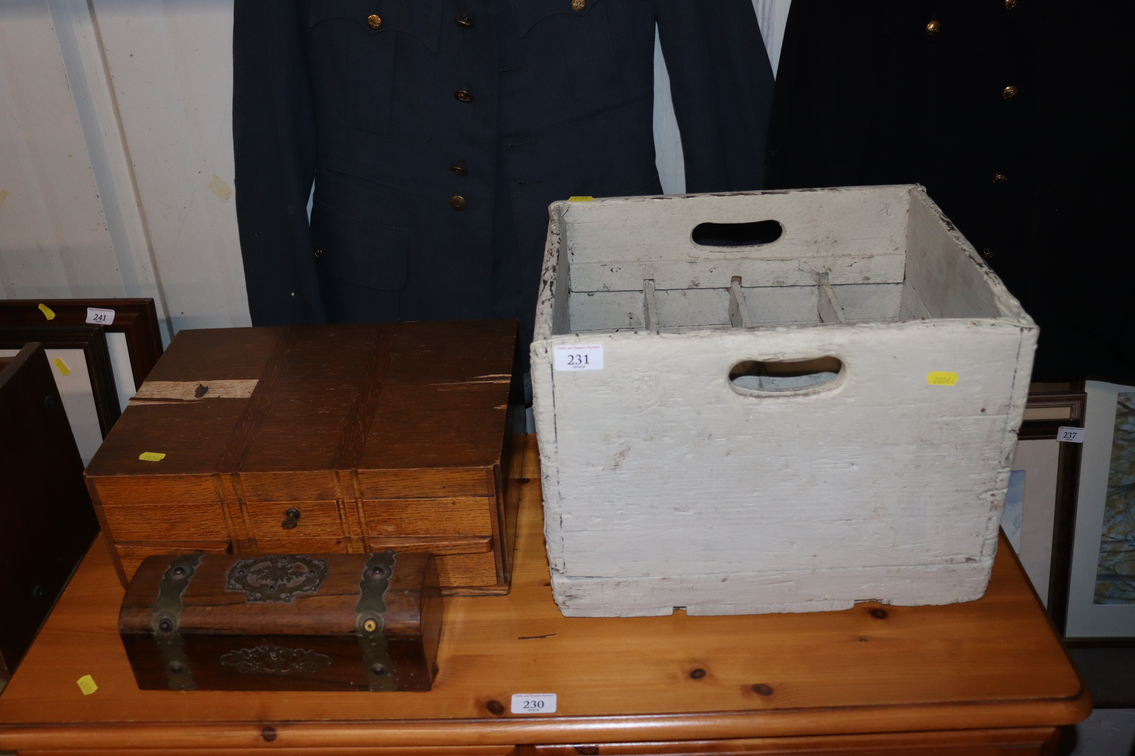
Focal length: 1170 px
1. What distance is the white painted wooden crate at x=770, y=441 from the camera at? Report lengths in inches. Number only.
37.1
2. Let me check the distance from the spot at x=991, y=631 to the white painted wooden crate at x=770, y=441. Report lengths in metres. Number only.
0.276
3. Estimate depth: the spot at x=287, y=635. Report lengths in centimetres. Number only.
96.3
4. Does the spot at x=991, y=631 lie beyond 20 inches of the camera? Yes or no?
yes
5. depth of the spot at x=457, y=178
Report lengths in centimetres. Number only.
123.5
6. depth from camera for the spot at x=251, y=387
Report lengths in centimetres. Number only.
111.3
